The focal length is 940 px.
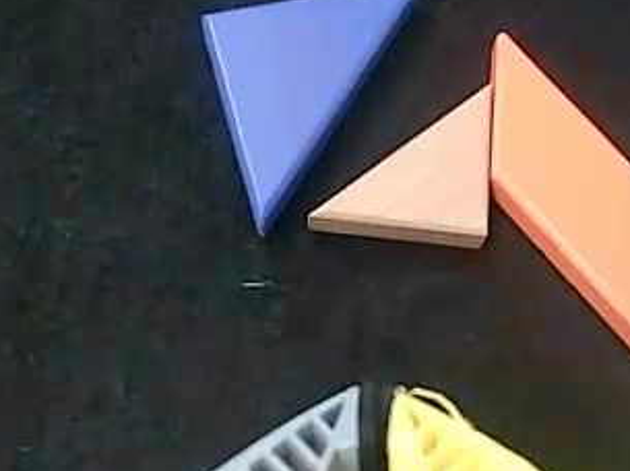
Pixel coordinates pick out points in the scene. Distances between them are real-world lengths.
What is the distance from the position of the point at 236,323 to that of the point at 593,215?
74 millimetres

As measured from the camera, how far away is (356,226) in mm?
185

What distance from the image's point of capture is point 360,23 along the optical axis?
198 millimetres

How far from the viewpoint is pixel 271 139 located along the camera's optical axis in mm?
187

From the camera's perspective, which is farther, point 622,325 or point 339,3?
point 339,3

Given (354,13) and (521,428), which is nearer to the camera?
(521,428)

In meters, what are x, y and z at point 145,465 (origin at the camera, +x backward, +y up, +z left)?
(-0.170, -0.041, 0.030)

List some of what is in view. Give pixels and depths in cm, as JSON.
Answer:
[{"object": "blue triangle", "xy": [298, 75], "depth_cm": 19.3}]

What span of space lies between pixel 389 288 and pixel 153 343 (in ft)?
0.149

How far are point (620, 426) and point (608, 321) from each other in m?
0.021

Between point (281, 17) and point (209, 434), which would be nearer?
point (209, 434)

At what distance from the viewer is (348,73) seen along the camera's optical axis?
193 mm

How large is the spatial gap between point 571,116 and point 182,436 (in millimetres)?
100

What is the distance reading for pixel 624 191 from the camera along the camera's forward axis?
0.187 meters

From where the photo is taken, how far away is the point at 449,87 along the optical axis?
0.200m

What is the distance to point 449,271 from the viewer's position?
0.606 ft

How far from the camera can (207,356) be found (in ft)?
0.584

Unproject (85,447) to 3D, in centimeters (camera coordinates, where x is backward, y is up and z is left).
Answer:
(-17.1, -3.8, 4.0)
